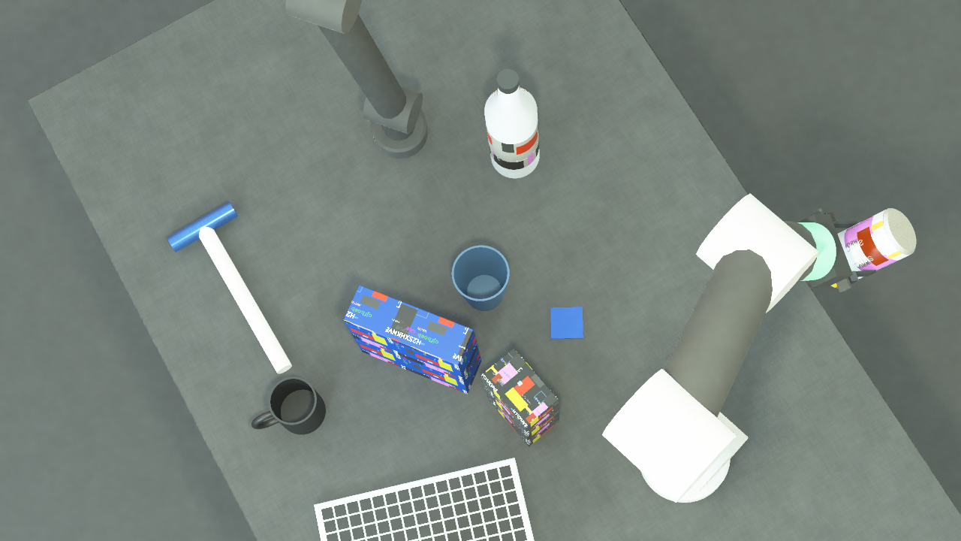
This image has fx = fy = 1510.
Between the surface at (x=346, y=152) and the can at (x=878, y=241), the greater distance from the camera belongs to the surface at (x=346, y=152).
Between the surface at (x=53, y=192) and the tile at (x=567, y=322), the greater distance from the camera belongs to the surface at (x=53, y=192).
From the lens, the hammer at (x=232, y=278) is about 2.3m away.
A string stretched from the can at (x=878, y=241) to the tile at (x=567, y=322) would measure 0.5m.
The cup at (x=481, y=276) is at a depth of 2.3m.
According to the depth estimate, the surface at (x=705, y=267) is 2.3m from the camera.
